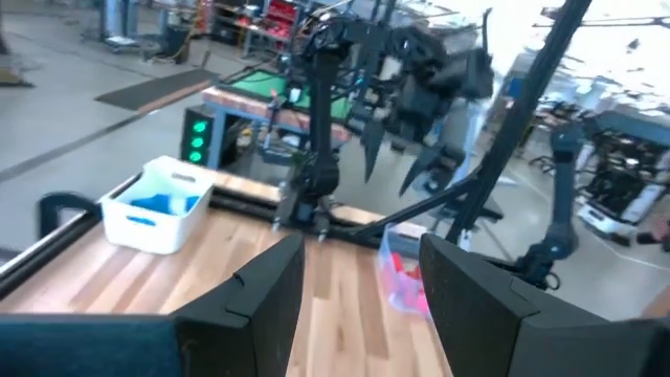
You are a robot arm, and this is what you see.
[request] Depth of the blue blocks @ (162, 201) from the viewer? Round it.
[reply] I'd say 67 cm.
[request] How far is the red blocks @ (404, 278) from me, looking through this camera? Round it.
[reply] Its depth is about 63 cm.
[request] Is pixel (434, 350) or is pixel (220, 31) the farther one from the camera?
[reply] The farther one is pixel (220, 31).
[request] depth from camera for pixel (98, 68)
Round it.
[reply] Pixel (98, 68) sits about 421 cm away.
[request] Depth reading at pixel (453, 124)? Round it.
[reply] About 50 cm from the camera.
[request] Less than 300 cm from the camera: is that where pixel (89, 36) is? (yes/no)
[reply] no
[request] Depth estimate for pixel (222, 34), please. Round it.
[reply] 523 cm or so.
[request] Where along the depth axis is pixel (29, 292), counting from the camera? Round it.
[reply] 45 cm or so.
